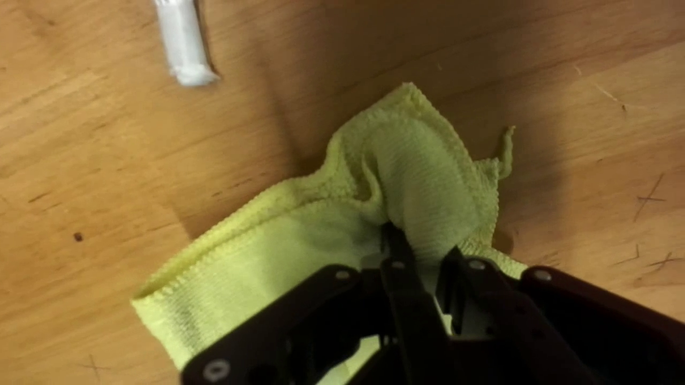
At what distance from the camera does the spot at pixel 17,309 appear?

8.0 inches

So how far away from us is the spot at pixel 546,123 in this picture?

6.5 inches

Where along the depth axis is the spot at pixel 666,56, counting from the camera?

6.1 inches

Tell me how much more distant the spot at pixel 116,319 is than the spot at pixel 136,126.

1.6 inches

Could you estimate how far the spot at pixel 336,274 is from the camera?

4.7 inches

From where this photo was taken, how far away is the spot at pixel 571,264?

7.6 inches

